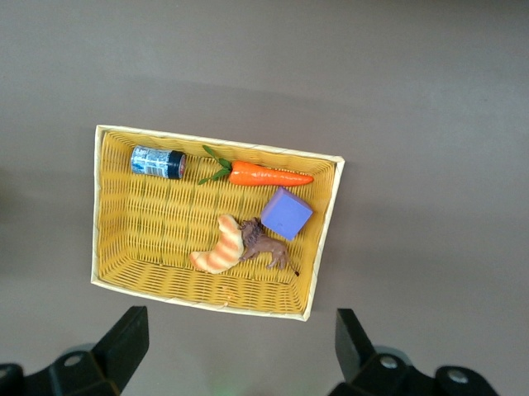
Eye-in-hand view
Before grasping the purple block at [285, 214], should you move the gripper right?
yep
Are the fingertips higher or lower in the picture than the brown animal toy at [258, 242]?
lower
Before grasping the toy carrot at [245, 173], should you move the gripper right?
nope
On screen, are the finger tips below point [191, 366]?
nope
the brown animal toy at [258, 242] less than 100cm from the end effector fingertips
yep
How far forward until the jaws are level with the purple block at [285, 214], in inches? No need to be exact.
14
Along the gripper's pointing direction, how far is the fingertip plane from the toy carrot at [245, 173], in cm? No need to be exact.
38
